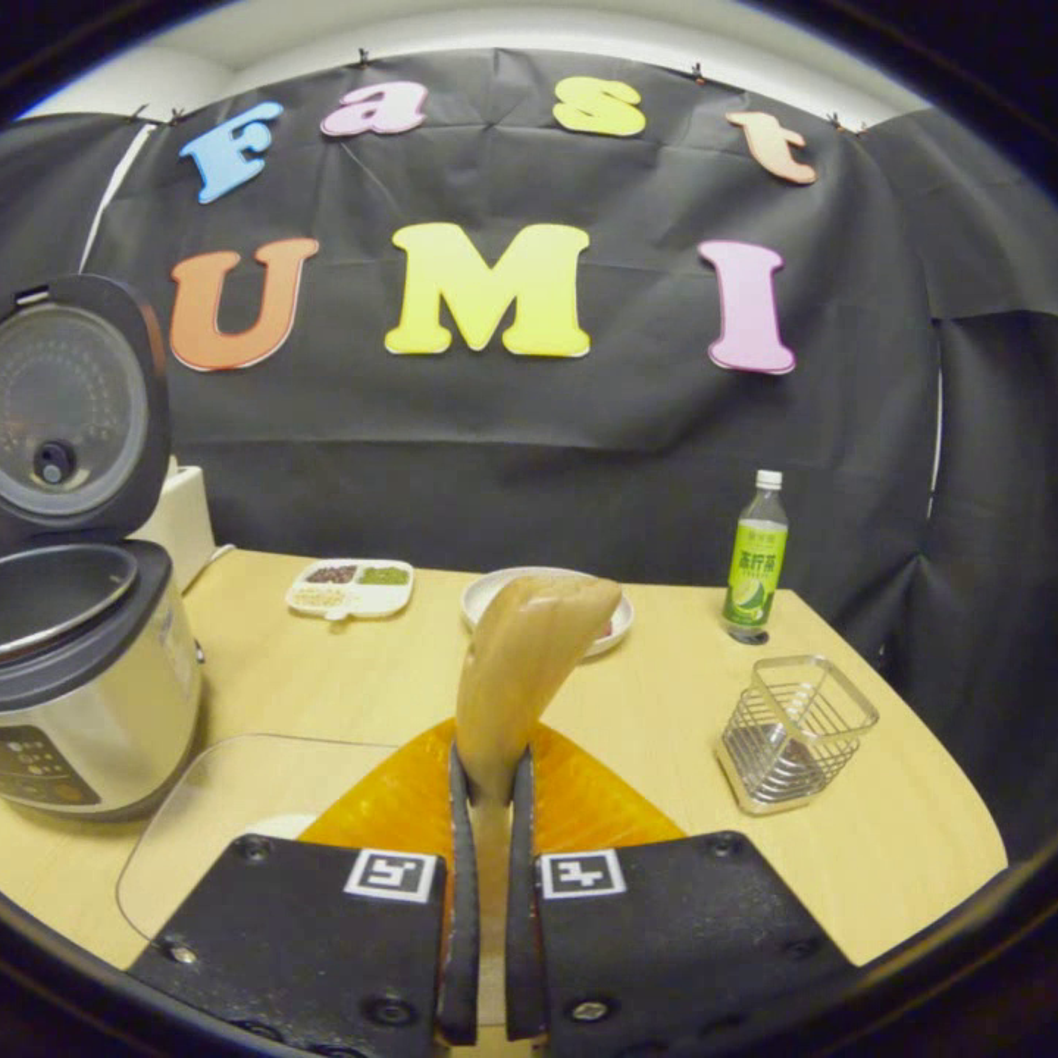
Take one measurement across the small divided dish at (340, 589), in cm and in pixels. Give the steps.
Actual span ≈ 16.3 cm
Edges: (288, 589), (412, 589)
Apparent span = 412 - 288 = 124 px
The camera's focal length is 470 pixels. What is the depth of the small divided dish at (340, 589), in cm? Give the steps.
Depth = focal length · actual span / apparent span = 470 · 16.3 / 124 = 61.8 cm
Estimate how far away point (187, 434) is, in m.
0.746
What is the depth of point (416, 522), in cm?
83.0
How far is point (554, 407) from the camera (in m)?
0.770
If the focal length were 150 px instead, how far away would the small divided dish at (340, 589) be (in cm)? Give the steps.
Depth = focal length · actual span / apparent span = 150 · 16.3 / 124 = 19.7 cm
